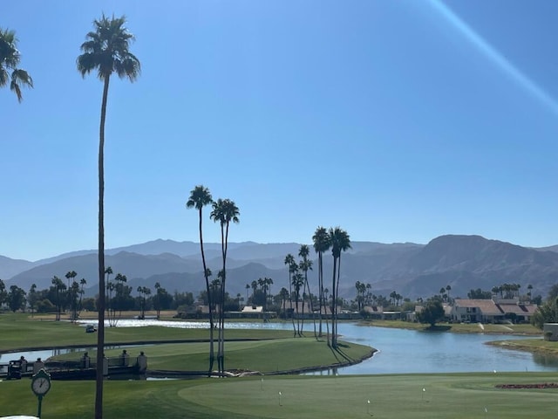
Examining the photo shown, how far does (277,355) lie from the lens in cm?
7962

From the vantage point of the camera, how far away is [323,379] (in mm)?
49031

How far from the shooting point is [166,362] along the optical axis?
232 feet

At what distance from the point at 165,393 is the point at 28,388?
9.58 m

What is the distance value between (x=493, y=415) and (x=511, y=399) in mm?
6128

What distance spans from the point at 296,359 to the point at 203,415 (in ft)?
164

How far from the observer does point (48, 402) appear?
34.7m

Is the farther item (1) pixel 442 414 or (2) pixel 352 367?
(2) pixel 352 367

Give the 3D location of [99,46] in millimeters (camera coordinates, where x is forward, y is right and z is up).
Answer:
(31125, -9754, 8852)

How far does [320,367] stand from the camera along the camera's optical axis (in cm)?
7462

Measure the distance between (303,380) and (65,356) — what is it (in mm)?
41161

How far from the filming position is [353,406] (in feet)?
107

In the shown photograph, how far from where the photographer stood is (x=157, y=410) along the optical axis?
32.0 metres

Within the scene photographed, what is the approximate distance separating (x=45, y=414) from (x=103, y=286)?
8291 mm

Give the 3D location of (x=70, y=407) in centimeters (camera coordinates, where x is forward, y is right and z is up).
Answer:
(3300, -1205, -1140)

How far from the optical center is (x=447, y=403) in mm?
33188

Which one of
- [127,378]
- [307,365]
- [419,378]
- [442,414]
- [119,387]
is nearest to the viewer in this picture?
[442,414]

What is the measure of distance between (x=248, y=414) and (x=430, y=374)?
1278 inches

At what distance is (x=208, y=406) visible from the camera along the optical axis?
108 ft

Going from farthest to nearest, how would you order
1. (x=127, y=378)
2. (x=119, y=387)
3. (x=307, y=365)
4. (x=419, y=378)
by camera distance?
(x=307, y=365)
(x=127, y=378)
(x=419, y=378)
(x=119, y=387)

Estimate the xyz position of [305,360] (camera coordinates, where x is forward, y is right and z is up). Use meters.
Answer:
(78.88, 3.67, -20.75)

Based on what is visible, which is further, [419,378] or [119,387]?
[419,378]
